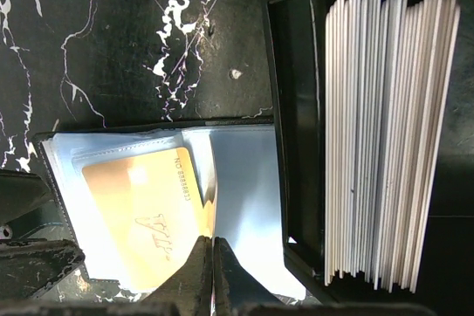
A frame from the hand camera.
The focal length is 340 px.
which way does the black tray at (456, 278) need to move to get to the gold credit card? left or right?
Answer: left
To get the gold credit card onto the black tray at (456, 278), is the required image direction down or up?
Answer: down
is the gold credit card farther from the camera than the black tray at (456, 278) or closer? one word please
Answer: farther
